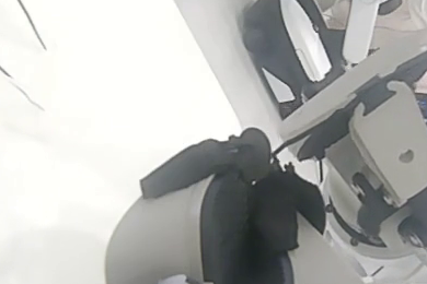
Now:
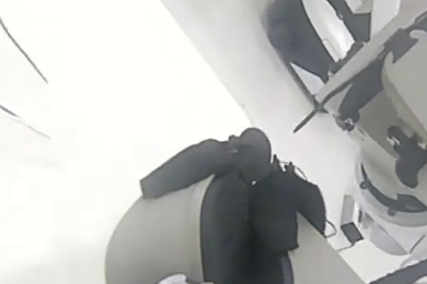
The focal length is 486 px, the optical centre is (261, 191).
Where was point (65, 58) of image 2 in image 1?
[66, 26]
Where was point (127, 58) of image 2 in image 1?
[127, 36]
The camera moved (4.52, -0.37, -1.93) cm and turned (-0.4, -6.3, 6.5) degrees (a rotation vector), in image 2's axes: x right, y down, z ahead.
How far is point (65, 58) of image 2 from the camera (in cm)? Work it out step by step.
Match in image 1: (66, 26)
Lens distortion: small
Corrected for the turn = (66, 26) rotated by (0.4, 6.3, -6.5) degrees = (109, 48)
Disparity in x = 109 - 65 = 44 px
Pixels from centre = 109 - 261 = -152 px
Depth = (focal length * move right - pixels from centre * move ahead) / disparity = (486 * 4.52 - (-152) * (-1.93)) / 44 = (2196.72 - 293.36) / 44 = 1903.36 / 44 = 43.3 cm
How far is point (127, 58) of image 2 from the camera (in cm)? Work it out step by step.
Match in image 1: (127, 36)
Lens distortion: small
Corrected for the turn = (127, 36) rotated by (0.4, 6.3, -6.5) degrees = (166, 49)
Disparity in x = 166 - 127 = 39 px
Pixels from centre = 166 - 261 = -95 px
Depth = (focal length * move right - pixels from centre * move ahead) / disparity = (486 * 4.52 - (-95) * (-1.93)) / 39 = (2196.72 - 183.35) / 39 = 2013.37 / 39 = 51.6 cm
